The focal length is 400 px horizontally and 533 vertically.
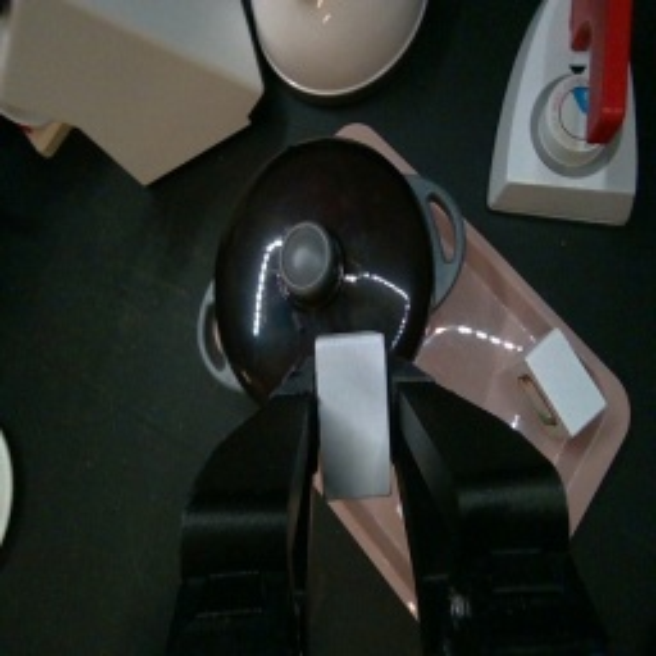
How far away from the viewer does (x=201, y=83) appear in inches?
10.10

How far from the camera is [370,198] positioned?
19.7cm

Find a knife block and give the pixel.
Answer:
(129, 93)

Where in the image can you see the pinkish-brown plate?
[495,329]

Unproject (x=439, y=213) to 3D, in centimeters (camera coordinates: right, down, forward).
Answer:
(7.2, -5.6, 25.9)

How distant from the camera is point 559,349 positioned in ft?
0.663

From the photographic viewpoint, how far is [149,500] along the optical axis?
28.6cm

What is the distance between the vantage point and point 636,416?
0.226 m

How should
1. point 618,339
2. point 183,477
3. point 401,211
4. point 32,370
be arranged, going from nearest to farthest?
point 401,211
point 618,339
point 183,477
point 32,370

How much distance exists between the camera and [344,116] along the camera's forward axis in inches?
11.44

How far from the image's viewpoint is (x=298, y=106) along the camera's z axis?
0.986ft

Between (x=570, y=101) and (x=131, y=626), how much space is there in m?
0.373

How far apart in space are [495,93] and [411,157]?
2.53 inches

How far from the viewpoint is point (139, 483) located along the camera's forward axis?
11.42 inches

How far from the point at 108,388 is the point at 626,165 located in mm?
359

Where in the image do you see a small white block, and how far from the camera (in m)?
(552, 385), 0.201 m

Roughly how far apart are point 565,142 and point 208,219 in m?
0.237

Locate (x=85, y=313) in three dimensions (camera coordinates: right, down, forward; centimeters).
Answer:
(-19.4, -0.9, 32.1)

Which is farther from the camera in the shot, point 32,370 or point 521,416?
point 32,370

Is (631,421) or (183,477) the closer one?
(631,421)

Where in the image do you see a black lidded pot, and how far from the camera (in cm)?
(321,257), 17.9 cm
